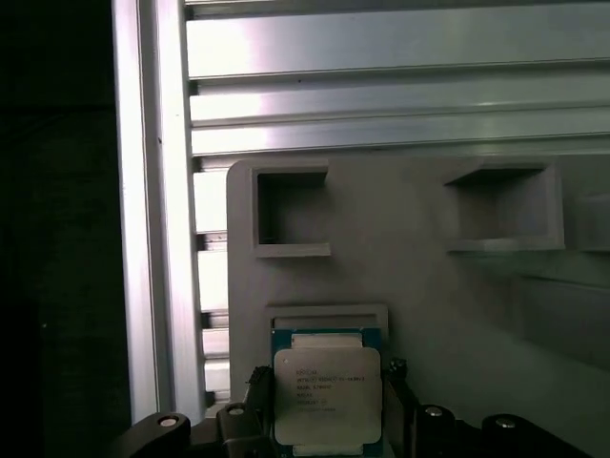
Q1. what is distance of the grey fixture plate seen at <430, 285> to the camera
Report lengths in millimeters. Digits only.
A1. 187

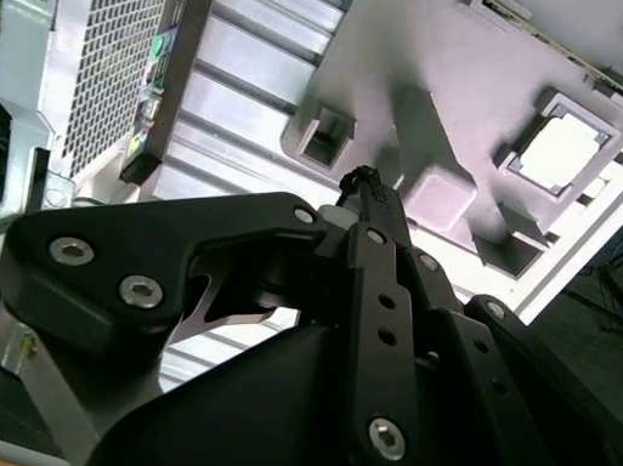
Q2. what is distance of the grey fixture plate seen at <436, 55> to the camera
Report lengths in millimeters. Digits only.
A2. 313

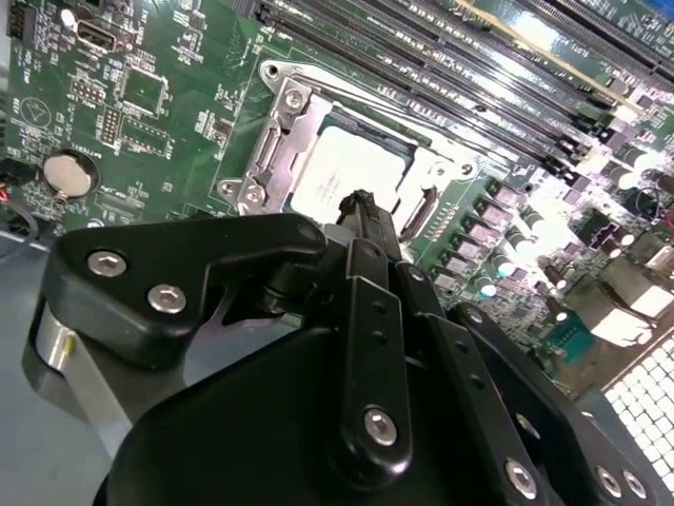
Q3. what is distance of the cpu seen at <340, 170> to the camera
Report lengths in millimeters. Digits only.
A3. 182

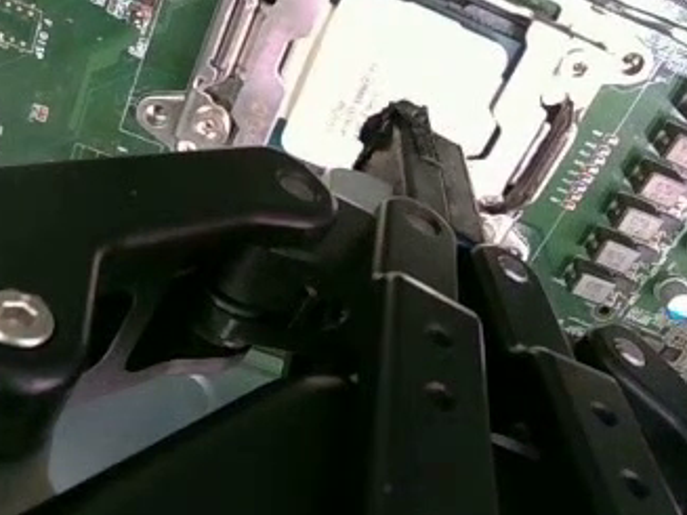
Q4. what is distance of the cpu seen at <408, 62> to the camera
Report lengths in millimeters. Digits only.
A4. 179

